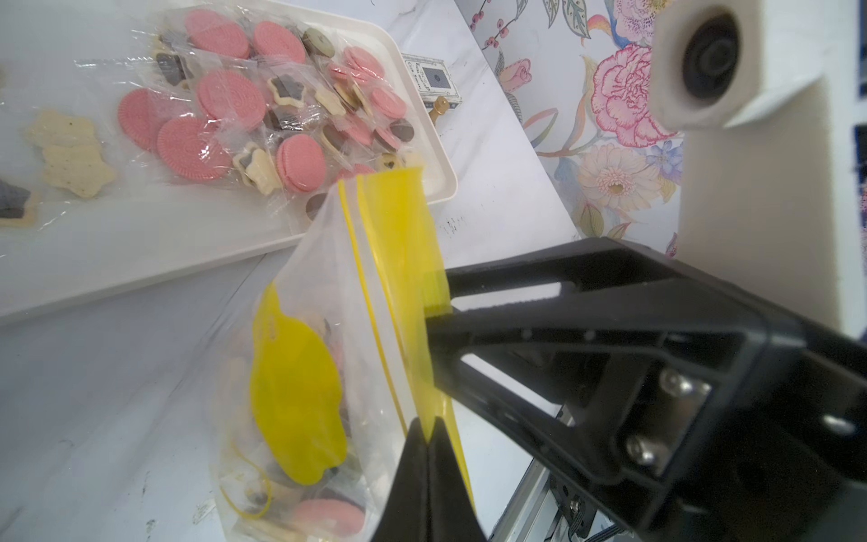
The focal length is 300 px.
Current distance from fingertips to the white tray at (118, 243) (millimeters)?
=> 225
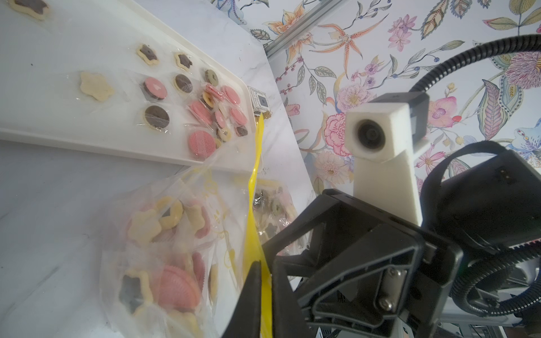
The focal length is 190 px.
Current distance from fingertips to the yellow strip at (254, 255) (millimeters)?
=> 10
